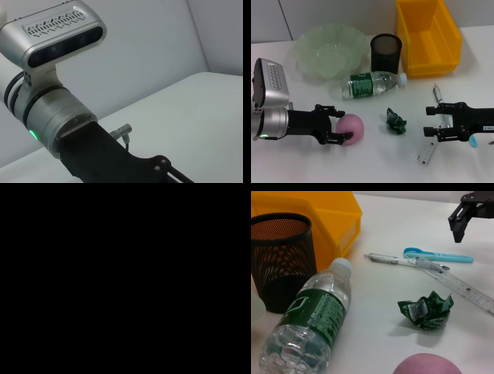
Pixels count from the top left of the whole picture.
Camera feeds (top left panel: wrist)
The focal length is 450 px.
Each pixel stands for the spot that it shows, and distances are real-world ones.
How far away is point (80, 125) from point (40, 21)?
10.0 centimetres

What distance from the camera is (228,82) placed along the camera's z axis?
2.758 ft

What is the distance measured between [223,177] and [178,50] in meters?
0.506

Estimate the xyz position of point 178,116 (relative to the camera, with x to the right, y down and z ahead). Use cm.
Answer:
(9.6, 4.2, 75.9)

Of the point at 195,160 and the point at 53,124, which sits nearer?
the point at 53,124

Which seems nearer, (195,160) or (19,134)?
(195,160)

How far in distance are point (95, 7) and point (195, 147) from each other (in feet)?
1.302

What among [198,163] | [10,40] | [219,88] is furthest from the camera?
[219,88]

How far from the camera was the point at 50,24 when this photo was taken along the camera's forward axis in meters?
0.384

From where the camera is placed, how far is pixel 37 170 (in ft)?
2.474

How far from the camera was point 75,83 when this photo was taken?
0.891 m

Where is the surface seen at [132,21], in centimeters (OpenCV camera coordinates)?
(2.2, -14.2, 92.4)

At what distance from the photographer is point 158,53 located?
0.959 metres

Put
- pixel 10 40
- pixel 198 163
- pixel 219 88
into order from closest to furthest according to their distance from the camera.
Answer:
pixel 10 40 < pixel 198 163 < pixel 219 88

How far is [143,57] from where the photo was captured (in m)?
0.946

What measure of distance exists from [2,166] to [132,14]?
0.393m

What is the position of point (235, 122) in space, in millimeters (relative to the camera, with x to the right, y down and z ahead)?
(166, 45, 648)

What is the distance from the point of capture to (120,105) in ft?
3.082

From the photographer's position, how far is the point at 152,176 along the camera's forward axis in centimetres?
38.0

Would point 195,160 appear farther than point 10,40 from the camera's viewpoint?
Yes

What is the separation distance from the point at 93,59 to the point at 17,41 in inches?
20.98

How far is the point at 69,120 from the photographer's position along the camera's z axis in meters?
0.406

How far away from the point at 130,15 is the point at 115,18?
1.37 inches
